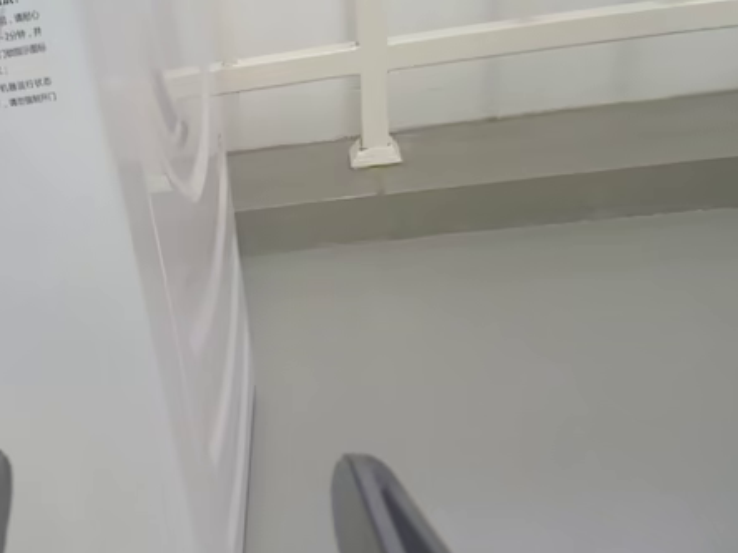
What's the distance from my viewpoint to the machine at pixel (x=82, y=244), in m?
0.39 m

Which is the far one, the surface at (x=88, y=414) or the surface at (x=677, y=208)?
The surface at (x=677, y=208)

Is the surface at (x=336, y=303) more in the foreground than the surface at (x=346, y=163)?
Yes

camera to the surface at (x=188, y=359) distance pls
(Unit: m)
0.50 m

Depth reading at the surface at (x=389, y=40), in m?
1.34 m

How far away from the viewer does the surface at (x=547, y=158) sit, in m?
1.36 m

